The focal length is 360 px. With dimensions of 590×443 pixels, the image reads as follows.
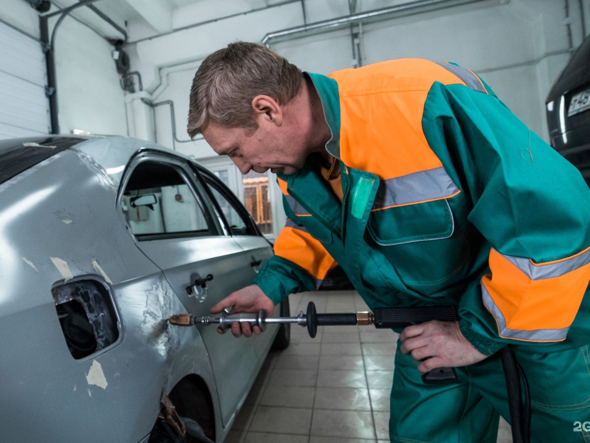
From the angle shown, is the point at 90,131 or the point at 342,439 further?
the point at 90,131

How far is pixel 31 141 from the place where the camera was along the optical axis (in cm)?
108

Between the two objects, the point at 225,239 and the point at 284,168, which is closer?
the point at 284,168

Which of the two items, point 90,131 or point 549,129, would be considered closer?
point 549,129

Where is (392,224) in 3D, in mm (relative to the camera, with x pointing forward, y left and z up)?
(929, -250, -7)

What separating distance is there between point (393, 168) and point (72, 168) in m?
0.80

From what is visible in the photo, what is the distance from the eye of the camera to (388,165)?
2.83ft

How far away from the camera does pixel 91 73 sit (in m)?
5.33

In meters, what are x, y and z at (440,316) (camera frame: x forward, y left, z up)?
(0.98, -0.39, -0.26)

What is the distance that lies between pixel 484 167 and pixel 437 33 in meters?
5.77

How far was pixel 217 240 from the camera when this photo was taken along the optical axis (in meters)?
1.61

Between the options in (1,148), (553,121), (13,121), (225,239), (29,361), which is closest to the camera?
(29,361)

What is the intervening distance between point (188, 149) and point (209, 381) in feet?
19.0

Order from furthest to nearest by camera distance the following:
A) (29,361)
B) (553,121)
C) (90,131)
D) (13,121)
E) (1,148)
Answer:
(90,131) → (13,121) → (553,121) → (1,148) → (29,361)

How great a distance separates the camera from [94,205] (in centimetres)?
89

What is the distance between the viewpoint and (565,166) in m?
0.76

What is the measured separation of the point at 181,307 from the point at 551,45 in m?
6.26

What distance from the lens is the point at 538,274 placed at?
718mm

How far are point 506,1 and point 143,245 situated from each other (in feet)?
21.0

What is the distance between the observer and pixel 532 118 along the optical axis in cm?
538

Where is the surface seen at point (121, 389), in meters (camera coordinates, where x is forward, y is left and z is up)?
(0.78, 0.38, -0.37)

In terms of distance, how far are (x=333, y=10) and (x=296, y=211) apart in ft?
17.9

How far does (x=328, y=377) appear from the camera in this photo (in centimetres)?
250
